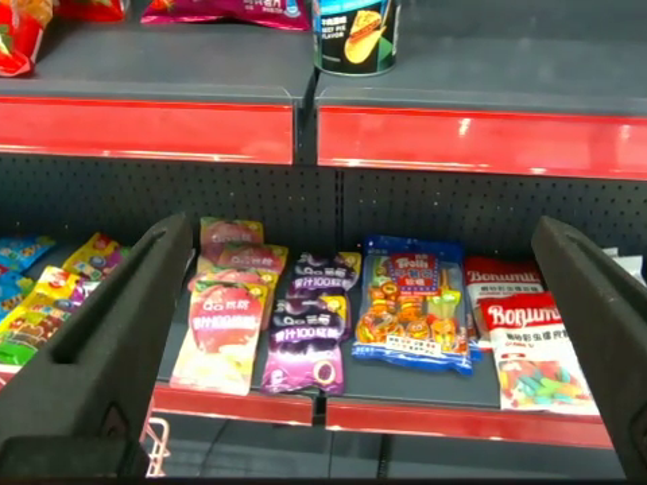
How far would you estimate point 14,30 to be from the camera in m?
0.352

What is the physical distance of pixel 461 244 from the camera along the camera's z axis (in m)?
0.752

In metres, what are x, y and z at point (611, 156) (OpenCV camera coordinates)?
(0.188, -0.056, 0.278)

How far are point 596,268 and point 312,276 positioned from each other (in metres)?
0.614

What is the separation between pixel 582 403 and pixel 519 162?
1.359 feet

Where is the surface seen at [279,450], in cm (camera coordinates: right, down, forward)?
(-8.9, 43.7, 90.5)

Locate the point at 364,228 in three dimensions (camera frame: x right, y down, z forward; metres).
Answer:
(0.073, -0.023, 0.750)

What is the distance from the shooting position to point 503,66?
0.328 m

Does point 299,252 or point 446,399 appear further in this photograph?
point 299,252

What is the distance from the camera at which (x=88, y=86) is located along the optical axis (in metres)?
0.318

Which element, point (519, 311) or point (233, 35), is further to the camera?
point (519, 311)

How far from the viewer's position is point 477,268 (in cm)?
71.8

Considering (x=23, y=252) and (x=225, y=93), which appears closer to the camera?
(x=225, y=93)

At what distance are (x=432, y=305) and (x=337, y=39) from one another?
42.8cm

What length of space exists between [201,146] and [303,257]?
17.55 inches

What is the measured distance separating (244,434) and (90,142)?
0.774 meters

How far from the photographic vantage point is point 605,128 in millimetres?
271

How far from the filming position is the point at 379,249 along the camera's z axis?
716 mm

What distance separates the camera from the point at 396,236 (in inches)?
29.55

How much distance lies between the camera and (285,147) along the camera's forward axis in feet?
0.990

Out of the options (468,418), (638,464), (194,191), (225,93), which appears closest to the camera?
(638,464)

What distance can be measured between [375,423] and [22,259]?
670mm

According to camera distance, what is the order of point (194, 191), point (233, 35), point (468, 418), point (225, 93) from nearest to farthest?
point (225, 93) < point (233, 35) < point (468, 418) < point (194, 191)
